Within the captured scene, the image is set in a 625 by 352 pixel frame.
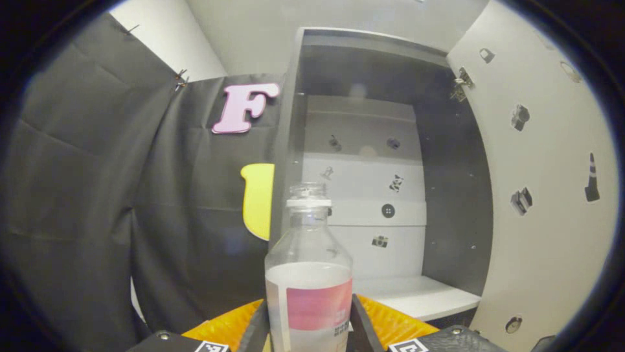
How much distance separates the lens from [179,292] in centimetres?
61.5

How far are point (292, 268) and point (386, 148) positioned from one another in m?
0.610

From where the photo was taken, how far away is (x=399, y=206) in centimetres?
56.5

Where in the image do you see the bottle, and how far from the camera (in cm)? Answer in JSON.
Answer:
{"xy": [309, 296], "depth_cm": 8.9}

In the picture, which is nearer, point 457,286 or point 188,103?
point 457,286

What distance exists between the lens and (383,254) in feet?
1.706

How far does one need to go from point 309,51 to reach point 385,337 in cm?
54.9

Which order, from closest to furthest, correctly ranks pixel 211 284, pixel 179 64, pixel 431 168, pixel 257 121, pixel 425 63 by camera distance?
pixel 425 63, pixel 431 168, pixel 211 284, pixel 257 121, pixel 179 64

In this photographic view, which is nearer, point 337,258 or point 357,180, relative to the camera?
point 337,258

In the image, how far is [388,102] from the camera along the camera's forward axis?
695 mm

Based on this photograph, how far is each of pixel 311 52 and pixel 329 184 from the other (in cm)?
40.9

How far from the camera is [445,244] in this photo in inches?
16.52

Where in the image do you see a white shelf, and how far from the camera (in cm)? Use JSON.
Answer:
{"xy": [420, 296], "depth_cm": 32.4}

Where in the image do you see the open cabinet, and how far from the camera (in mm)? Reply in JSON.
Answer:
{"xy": [454, 217], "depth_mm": 405}

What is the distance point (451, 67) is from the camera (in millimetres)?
372

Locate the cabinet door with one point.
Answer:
(543,185)

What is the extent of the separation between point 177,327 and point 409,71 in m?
1.465

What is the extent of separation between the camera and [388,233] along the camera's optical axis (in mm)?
539

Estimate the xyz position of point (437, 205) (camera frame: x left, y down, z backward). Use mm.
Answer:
(-347, 85, -494)

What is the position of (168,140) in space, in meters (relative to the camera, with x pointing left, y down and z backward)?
(0.713, -0.222, -0.844)

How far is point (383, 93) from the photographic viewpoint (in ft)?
2.057
